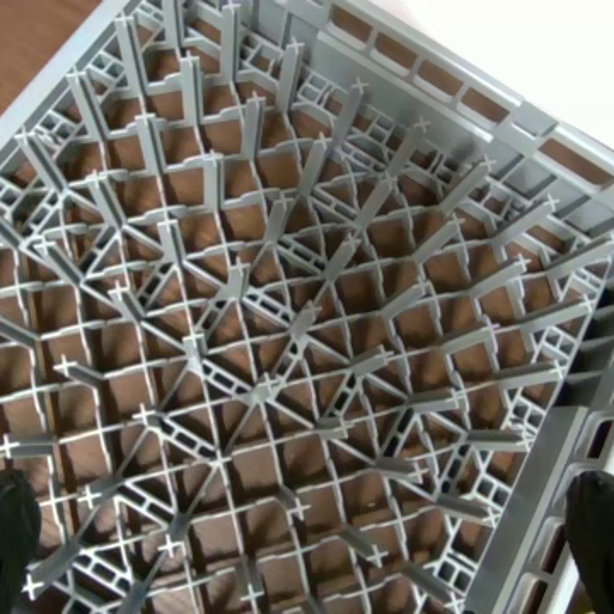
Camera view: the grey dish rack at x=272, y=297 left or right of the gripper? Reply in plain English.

Measured against the claw, the grey dish rack at x=272, y=297 lies left.

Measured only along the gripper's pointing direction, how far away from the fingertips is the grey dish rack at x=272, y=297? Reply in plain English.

Along where the gripper points, the separation between its tips and the grey dish rack at x=272, y=297 is 32.3 cm.

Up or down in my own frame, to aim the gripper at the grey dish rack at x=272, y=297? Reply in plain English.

In gripper coordinates, the vertical direction toward the grey dish rack at x=272, y=297 is down.

